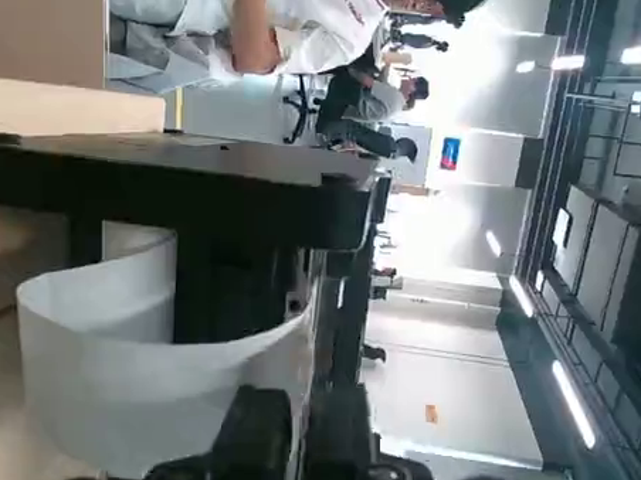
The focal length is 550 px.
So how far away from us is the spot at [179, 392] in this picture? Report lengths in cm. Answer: 15.7 cm
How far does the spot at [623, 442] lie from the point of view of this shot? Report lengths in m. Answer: 4.555 m
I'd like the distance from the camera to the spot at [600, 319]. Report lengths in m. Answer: 5.447 m
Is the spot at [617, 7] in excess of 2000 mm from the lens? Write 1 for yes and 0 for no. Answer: 1
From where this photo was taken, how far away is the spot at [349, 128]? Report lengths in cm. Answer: 465.2 cm
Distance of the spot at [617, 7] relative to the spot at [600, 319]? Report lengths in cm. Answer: 338.3 cm
